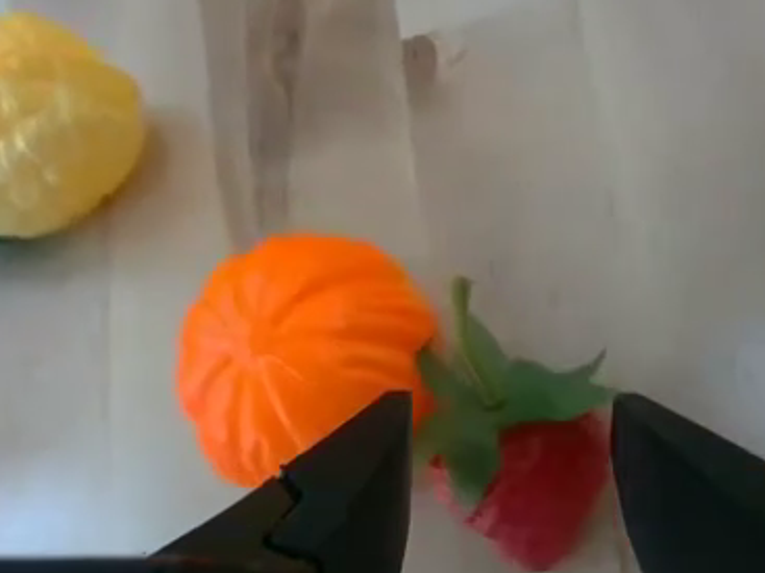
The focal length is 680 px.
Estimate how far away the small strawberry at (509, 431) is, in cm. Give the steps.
True size ≈ 3.8 cm
Opposite edges: (427, 386), (602, 483)
Size in the image = √((602 − 427)² + (483 − 386)²) = 200 px
Distance from the camera = focal length × true size ÷ size in the image = 680 × 3.8 ÷ 200 = 12.9 cm
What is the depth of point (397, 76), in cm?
16.7
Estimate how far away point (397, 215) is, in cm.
15.8
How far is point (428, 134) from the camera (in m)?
0.16
